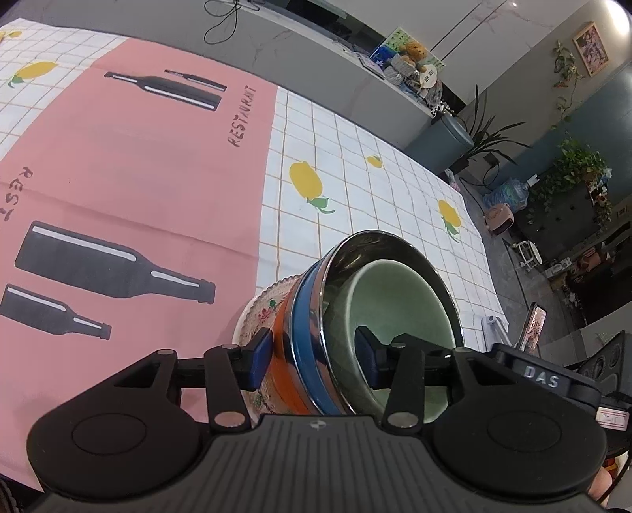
Which object has the greater depth, the spot at 521,260 or the spot at 194,415?
(A) the spot at 521,260 (B) the spot at 194,415
(A)
Can you estimate how far the spot at 521,260 is from the spot at 531,113?
(A) 35.9 inches (B) 51.5 inches (C) 25.0 inches (D) 17.5 inches
(B)
Which object, the spot at 378,386 or the spot at 351,218, has more distance to the camera?
(A) the spot at 378,386 (B) the spot at 351,218
(B)
Range to the spot at 310,394?
(A) 16.7 inches (B) 8.8 inches (C) 4.7 inches
(C)
please estimate depth for the spot at 305,167
(A) 7.3 inches (B) 3.7 inches (C) 14.4 inches (D) 28.6 inches
(C)
From this vantage point, how far off is the spot at 531,113?
(A) 59.7 inches (B) 40.5 inches
(A)
